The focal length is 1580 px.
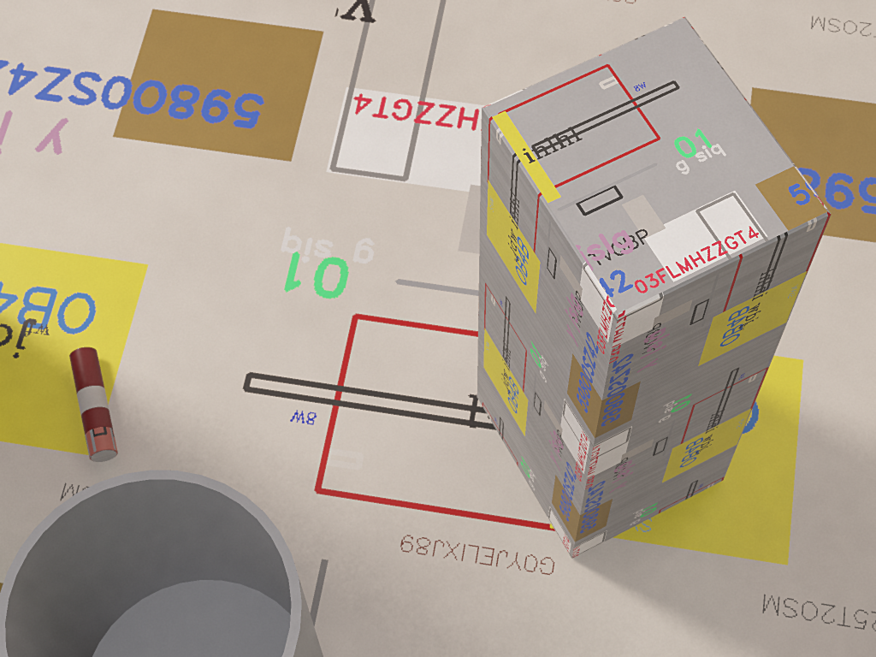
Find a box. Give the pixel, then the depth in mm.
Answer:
[633, 278], 401 mm

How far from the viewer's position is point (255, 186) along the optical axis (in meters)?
0.641

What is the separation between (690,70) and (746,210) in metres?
0.046

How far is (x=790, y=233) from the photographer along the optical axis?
407 millimetres

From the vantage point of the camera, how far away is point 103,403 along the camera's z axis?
59.0 cm

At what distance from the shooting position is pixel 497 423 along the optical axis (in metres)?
0.585

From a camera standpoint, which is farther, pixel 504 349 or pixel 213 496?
pixel 504 349

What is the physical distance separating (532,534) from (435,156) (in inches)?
6.52

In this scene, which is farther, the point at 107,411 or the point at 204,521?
the point at 107,411

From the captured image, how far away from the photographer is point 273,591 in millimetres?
548

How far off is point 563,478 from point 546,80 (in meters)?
0.153

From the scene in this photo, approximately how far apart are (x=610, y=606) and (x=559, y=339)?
146mm

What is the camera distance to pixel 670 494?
1.843 ft

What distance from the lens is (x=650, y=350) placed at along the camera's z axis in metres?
0.428

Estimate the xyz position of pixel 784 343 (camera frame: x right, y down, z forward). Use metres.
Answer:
(0.133, 0.006, 0.606)

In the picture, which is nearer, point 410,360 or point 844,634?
point 844,634

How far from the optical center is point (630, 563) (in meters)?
0.569

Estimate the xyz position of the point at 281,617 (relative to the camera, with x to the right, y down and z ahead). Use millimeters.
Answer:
(-55, 102, 558)
